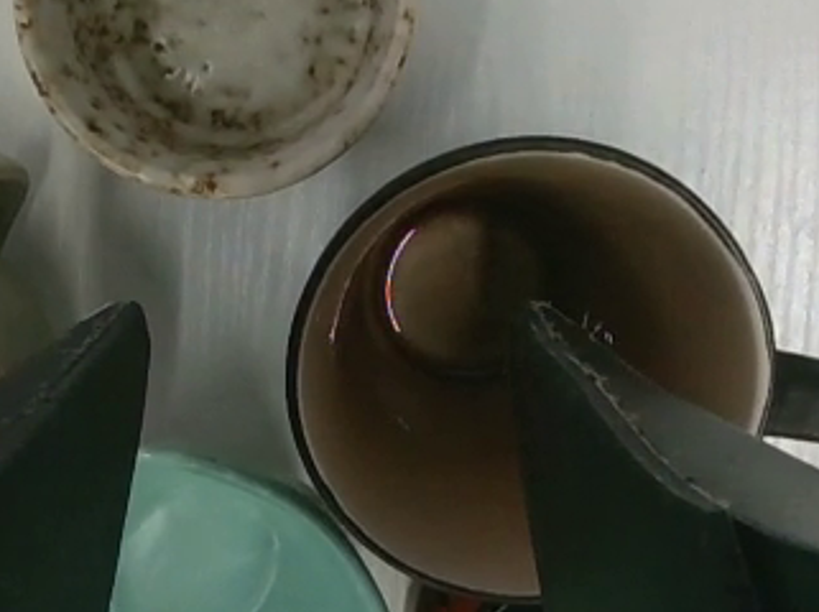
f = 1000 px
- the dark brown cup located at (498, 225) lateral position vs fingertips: Right: 0.04m
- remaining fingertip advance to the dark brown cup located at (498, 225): 0.05m
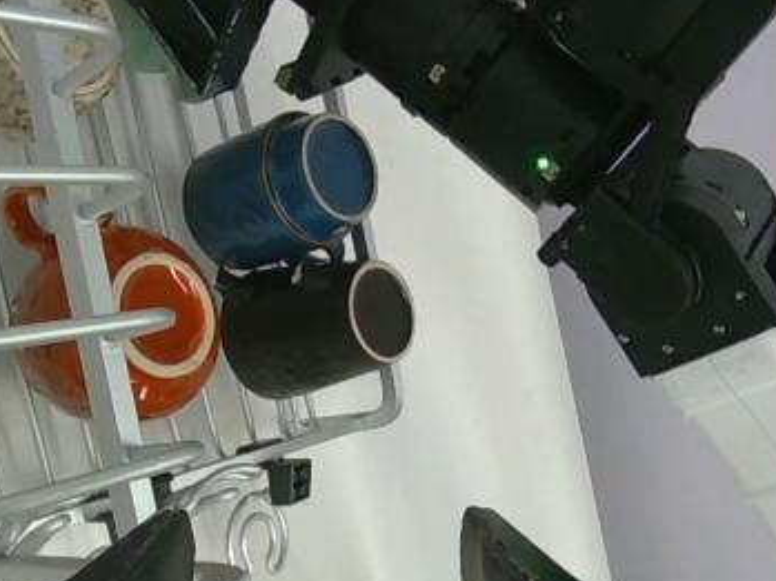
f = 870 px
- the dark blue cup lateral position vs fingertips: Left: 0.02m
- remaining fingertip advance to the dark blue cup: 0.25m
